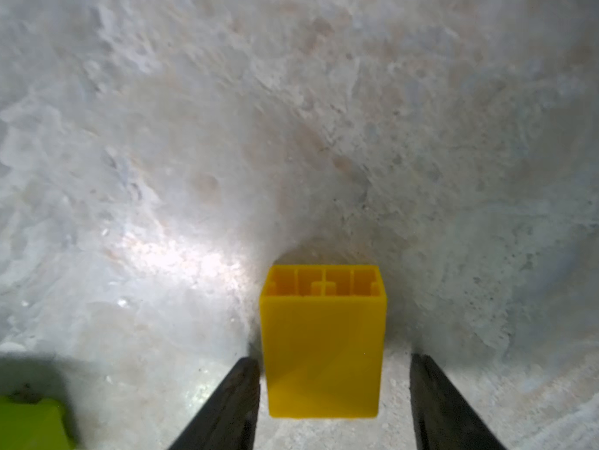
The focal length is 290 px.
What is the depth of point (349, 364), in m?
0.080
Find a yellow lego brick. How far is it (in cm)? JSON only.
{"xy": [322, 303], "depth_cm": 7.5}
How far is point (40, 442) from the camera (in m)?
0.092
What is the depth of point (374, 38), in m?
0.066
